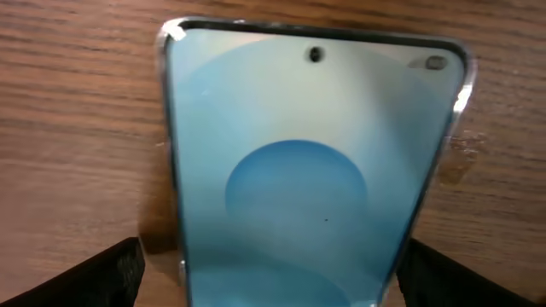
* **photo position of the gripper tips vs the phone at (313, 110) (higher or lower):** Lower.
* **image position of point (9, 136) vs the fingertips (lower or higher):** Higher.
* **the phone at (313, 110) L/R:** Right.
